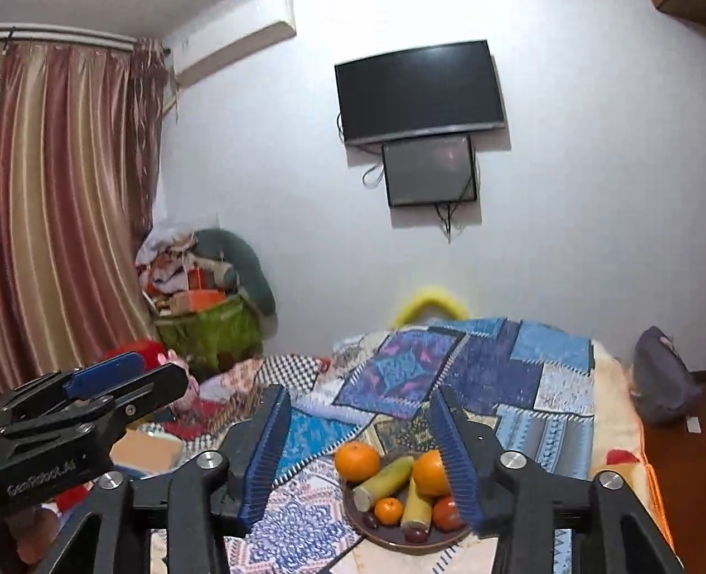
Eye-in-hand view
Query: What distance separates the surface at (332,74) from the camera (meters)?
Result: 1.50m.
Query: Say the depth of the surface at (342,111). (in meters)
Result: 1.46m.
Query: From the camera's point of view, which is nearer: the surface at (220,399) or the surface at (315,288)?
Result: The surface at (220,399).
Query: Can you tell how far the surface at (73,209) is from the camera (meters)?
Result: 1.33m.
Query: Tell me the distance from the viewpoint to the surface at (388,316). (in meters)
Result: 1.70m.
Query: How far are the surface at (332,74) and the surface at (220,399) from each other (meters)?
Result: 1.55m.
